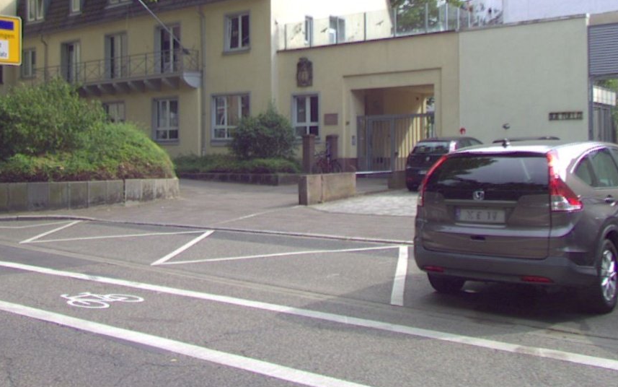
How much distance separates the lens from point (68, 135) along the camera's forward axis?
18911 mm

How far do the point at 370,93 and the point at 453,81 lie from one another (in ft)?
17.4

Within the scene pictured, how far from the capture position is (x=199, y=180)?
26.2 m

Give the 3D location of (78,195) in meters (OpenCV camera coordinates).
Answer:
(-5.90, 0.07, 17.91)

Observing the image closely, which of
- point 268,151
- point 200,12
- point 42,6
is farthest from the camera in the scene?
point 42,6

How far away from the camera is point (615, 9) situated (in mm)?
51549

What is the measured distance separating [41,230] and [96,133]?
211 inches

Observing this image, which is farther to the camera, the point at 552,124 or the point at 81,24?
the point at 81,24

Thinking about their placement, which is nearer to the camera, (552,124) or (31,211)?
(31,211)

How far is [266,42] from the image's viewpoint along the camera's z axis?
28467mm

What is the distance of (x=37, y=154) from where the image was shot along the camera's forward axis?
18.7 metres

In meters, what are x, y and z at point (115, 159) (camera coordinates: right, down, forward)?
(-5.22, -0.89, 18.97)

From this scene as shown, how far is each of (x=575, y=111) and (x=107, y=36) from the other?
21448mm

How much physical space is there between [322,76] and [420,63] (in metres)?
3.98

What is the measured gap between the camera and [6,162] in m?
18.6

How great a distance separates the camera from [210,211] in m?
17.9

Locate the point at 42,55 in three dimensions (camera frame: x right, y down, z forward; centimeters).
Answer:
(-1423, -712, 3682)

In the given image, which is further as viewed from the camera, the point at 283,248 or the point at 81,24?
the point at 81,24

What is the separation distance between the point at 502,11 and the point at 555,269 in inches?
2059

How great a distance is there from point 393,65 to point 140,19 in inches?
497

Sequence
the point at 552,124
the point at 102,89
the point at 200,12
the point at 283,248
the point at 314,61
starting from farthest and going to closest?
the point at 102,89, the point at 200,12, the point at 314,61, the point at 552,124, the point at 283,248

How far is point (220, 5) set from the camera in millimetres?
29676

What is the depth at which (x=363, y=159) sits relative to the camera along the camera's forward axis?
1081 inches
